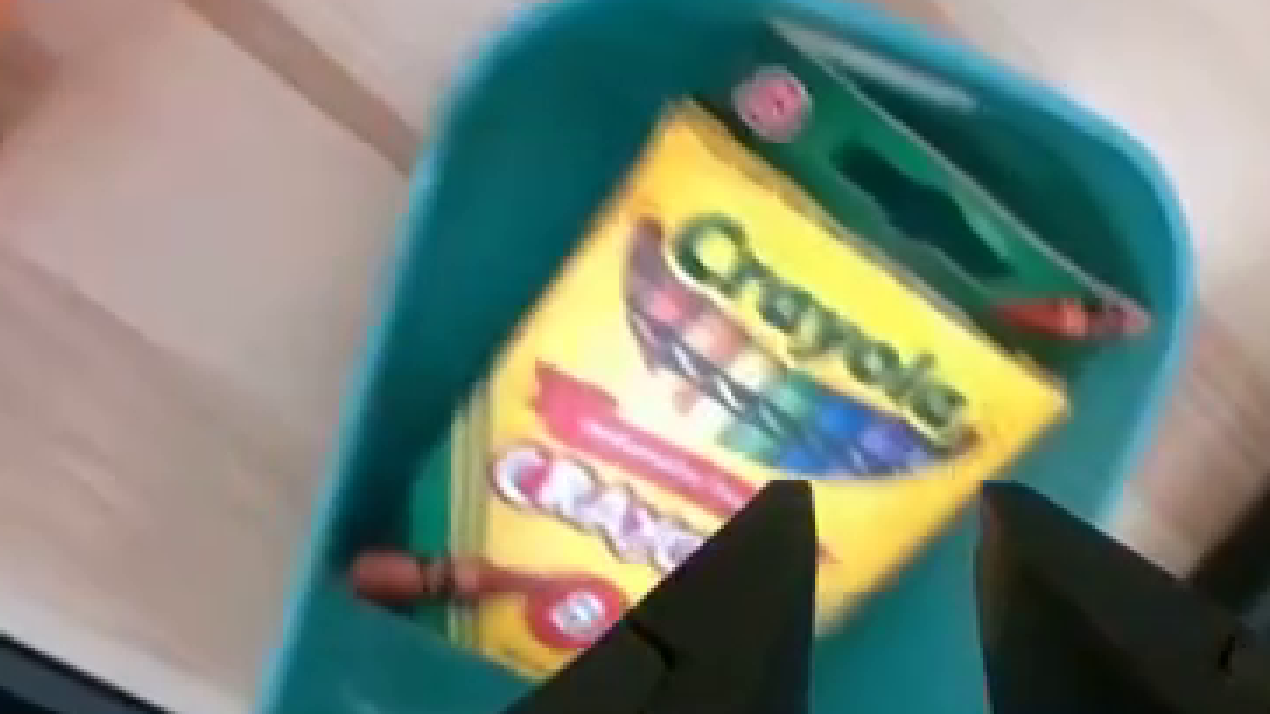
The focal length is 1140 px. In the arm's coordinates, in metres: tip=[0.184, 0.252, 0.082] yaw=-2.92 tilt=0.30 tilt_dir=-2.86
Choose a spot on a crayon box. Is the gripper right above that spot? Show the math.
Crayon box: at (722, 411)
Spot straight below the gripper: (751, 336)
Offset right in the picture ≈ -0.004 m
Offset up in the picture ≈ -0.011 m
Picture right, in the arm's axes = (cos(yaw), sin(yaw)) = (cos(-2.92), sin(-2.92)) = (-0.976, -0.220)
Picture up, in the arm's axes = (-sin(yaw), cos(yaw)) = (0.220, -0.976)
Move = offset right × picture right + offset up × picture up = -0.004 × (-0.976, -0.220) + (-0.011) × (0.220, -0.976) = (0.001, 0.012) m
Target = tip + move = (0.184, 0.252) + (0.001, 0.012) = (0.185, 0.264) m
Length of the move = √(0.001² + 0.012²) = 0.012 m
Lined up (within 0.02 m)? 0.012 < 0.02, so yes
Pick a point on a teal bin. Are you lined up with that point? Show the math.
Teal bin: at (456, 190)
Spot straight below the gripper: (751, 336)
Offset right in the picture ≈ -0.037 m
Offset up in the picture ≈ 0.017 m
Picture right, in the arm's axes = (cos(yaw), sin(yaw)) = (cos(-2.92), sin(-2.92)) = (-0.976, -0.220)
Picture up, in the arm's axes = (-sin(yaw), cos(yaw)) = (0.220, -0.976)
Move = offset right × picture right + offset up × picture up = -0.037 × (-0.976, -0.220) + 0.017 × (0.220, -0.976) = (0.040, -0.008) m
Target = tip + move = (0.184, 0.252) + (0.040, -0.008) = (0.224, 0.244) m
Length of the move = √(0.040² + (-0.008)²) = 0.041 m
Lined up (within 0.02 m)? 0.041 ≥ 0.02, so no
